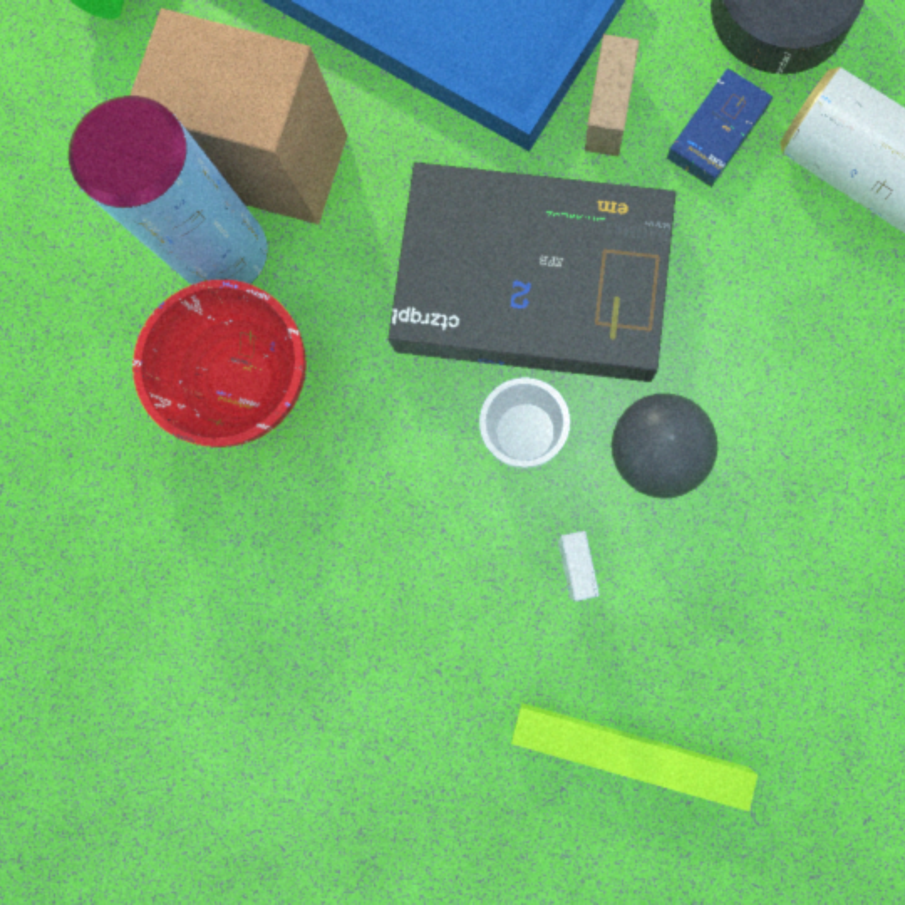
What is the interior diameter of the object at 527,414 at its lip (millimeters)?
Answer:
around 42mm
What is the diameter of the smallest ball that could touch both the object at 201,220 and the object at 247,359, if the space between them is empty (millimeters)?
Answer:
around 5mm
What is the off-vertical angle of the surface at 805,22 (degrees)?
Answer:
around 90°
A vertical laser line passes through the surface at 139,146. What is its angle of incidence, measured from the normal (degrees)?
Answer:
around 0°
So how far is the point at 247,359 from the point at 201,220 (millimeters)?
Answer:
around 101mm
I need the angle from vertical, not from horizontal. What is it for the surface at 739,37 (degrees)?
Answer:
around 1°
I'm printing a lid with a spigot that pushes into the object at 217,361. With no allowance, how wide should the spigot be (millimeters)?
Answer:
around 82mm
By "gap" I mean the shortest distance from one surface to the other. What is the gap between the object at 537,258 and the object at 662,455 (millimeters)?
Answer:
around 13mm
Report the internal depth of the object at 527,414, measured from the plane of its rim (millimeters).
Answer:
around 33mm
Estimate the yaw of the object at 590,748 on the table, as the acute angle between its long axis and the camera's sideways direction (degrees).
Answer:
around 16°
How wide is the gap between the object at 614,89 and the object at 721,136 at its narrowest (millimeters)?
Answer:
around 28mm
